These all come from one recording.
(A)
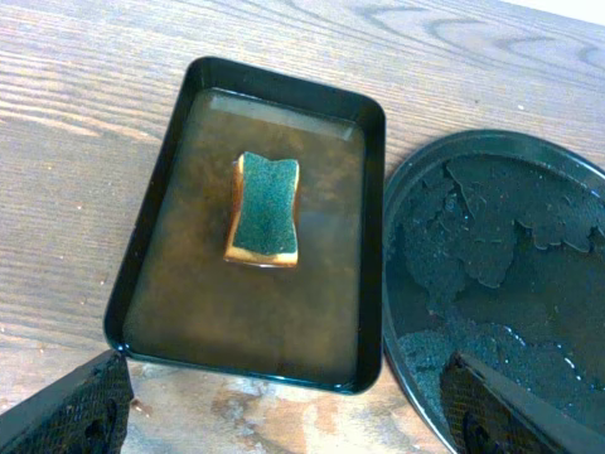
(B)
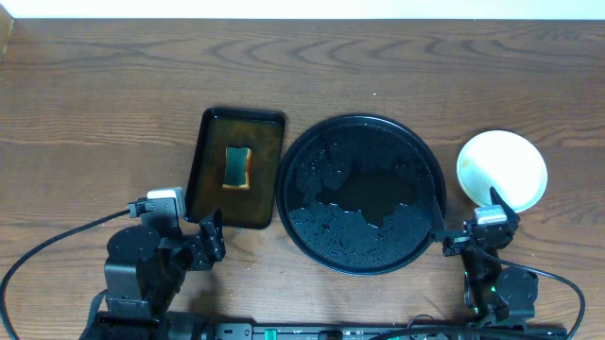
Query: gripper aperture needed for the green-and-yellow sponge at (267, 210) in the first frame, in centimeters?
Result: Roughly 4.9 centimetres.
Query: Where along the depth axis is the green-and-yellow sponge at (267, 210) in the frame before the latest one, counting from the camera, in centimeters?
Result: Roughly 32.5 centimetres.
